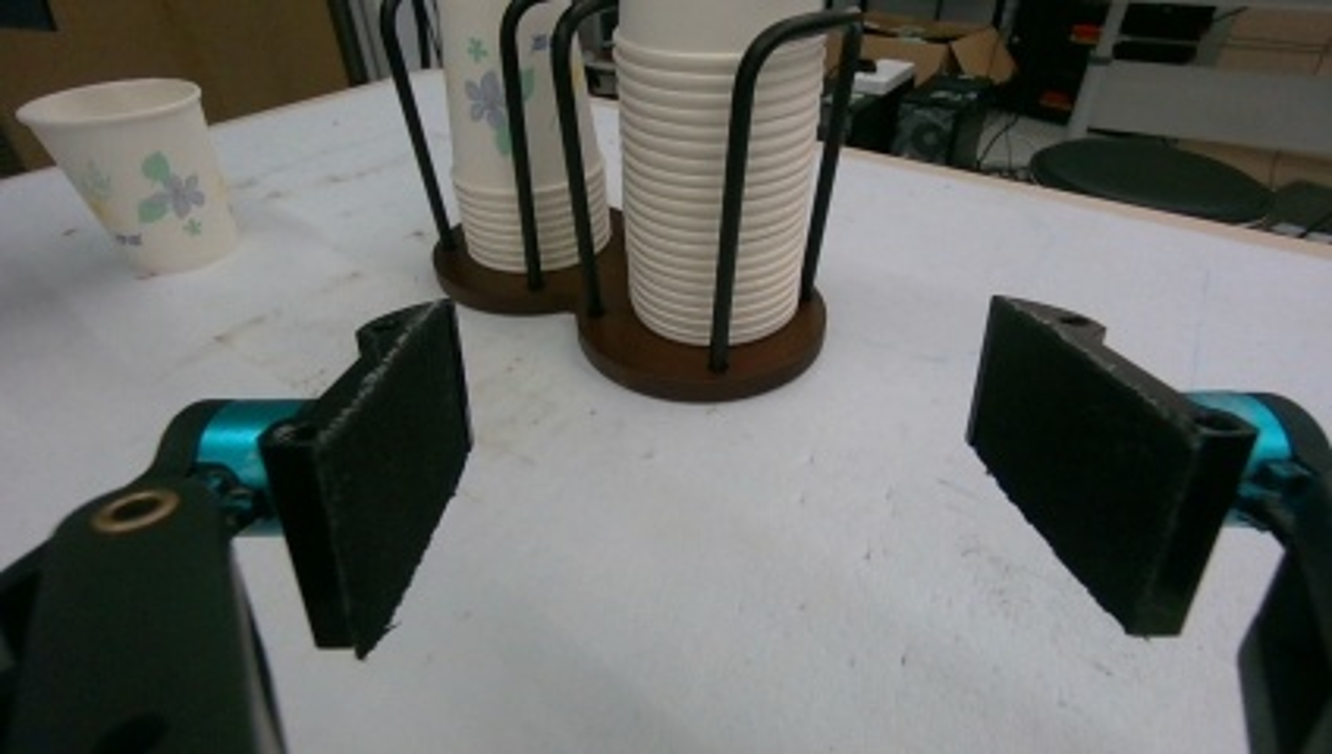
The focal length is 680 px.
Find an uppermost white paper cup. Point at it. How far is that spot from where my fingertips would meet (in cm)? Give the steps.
Where the fingertips would meet: at (718, 429), depth ≈ 11.2 cm
Uppermost white paper cup: at (124, 130), depth ≈ 31.1 cm
Forward = object depth - fingertip depth = 31.1 - 11.2 = 19.9 cm
Right of the fingertips ≈ -25.7 cm
Down from the fingertips ≈ -12.3 cm
Total distance = sqrt(forward^2 + right^2 + down^2) = sqrt(19.9^2 + (-25.7)^2 + (-12.3)^2) = 34.8 cm
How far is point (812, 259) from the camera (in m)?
0.282
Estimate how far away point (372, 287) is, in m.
0.336
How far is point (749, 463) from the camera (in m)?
0.231
